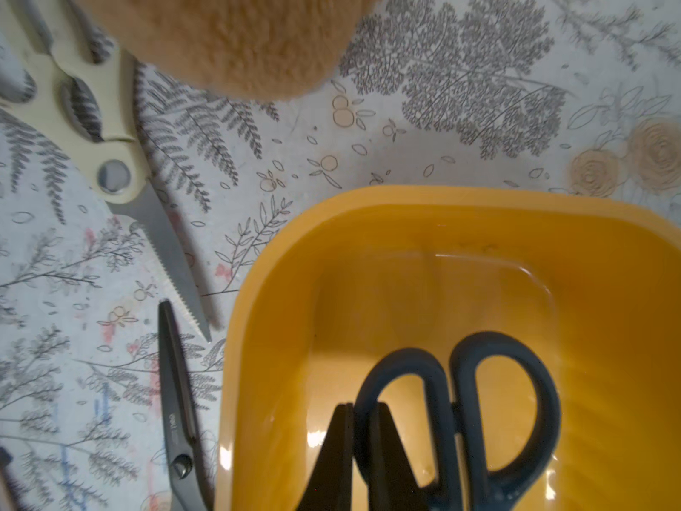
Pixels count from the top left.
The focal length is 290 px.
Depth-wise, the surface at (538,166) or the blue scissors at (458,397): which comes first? The blue scissors at (458,397).
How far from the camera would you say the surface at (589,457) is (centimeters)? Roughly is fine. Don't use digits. Twelve centimetres.
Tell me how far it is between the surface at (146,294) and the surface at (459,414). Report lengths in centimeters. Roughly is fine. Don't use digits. Sixteen centimetres.
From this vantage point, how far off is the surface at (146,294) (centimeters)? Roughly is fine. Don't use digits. Sixteen centimetres.
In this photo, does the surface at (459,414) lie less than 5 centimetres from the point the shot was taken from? No.
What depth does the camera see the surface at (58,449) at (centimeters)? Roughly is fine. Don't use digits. Fifteen centimetres.
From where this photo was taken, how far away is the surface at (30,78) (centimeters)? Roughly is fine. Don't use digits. Sixteen centimetres.
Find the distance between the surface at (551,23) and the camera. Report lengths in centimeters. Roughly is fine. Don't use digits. Fifteen centimetres.
